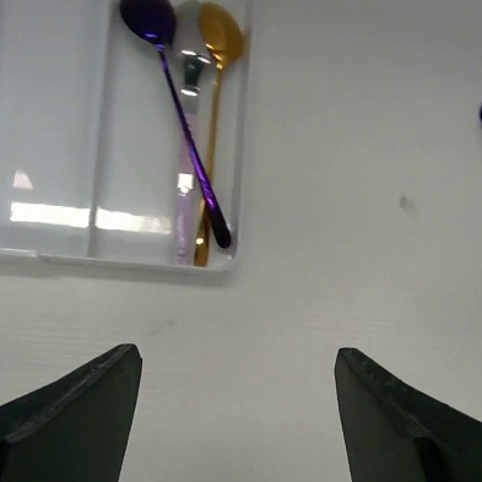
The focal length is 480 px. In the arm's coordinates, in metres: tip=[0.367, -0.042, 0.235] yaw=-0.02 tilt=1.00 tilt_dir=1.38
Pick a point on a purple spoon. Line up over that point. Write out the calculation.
Purple spoon: at (180, 117)
Going straight down, the gripper lands at: (174, 350)
Error right in the picture ≈ 0.000 m
Error up in the picture ≈ 0.173 m
Picture right, in the arm's axes = (cos(yaw), sin(yaw)) = (cos(-0.02), sin(-0.02)) = (1.000, -0.020)
Picture up, in the arm's axes = (-sin(yaw), cos(yaw)) = (0.020, 1.000)
Move = error right · picture right + error up · picture up = 0.000 · (1.000, -0.020) + 0.173 · (0.020, 1.000) = (0.003, 0.173) m
Goal = tip + move = (0.367, -0.042) + (0.003, 0.173) = (0.370, 0.131) m
Length of the move = √(0.003² + 0.173²) = 0.173 m
Lined up before the move (within 0.02 m)? 0.173 ≥ 0.02, so no
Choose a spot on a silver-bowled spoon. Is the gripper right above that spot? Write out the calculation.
Silver-bowled spoon: at (189, 25)
Going straight down, the gripper lands at: (174, 350)
Error right in the picture ≈ 0.004 m
Error up in the picture ≈ 0.241 m
Picture right, in the arm's axes = (cos(yaw), sin(yaw)) = (cos(-0.02), sin(-0.02)) = (1.000, -0.020)
Picture up, in the arm's axes = (-sin(yaw), cos(yaw)) = (0.020, 1.000)
Move = error right · picture right + error up · picture up = 0.004 · (1.000, -0.020) + 0.241 · (0.020, 1.000) = (0.009, 0.241) m
Goal = tip + move = (0.367, -0.042) + (0.009, 0.241) = (0.376, 0.199) m
Length of the move = √(0.009² + 0.241²) = 0.241 m
Lined up (within 0.02 m)? 0.241 ≥ 0.02, so no
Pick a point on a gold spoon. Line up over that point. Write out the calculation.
Gold spoon: at (217, 55)
Going straight down, the gripper lands at: (174, 350)
Error right in the picture ≈ 0.026 m
Error up in the picture ≈ 0.219 m
Picture right, in the arm's axes = (cos(yaw), sin(yaw)) = (cos(-0.02), sin(-0.02)) = (1.000, -0.020)
Picture up, in the arm's axes = (-sin(yaw), cos(yaw)) = (0.020, 1.000)
Move = error right · picture right + error up · picture up = 0.026 · (1.000, -0.020) + 0.219 · (0.020, 1.000) = (0.030, 0.218) m
Goal = tip + move = (0.367, -0.042) + (0.030, 0.218) = (0.397, 0.176) m
Length of the move = √(0.030² + 0.218²) = 0.220 m
Lined up before the move (within 0.02 m)? 0.220 ≥ 0.02, so no
